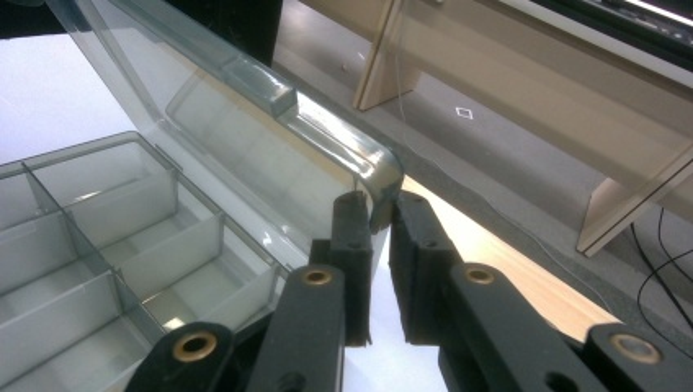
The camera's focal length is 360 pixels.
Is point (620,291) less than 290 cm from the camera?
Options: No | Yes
Yes
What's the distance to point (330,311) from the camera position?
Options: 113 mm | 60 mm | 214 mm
60 mm
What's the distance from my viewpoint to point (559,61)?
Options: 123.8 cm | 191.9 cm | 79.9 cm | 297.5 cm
123.8 cm
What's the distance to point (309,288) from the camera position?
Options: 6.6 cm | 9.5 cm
6.6 cm
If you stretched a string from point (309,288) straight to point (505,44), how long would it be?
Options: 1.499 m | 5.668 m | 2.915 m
1.499 m
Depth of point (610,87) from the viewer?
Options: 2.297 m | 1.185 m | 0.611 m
1.185 m
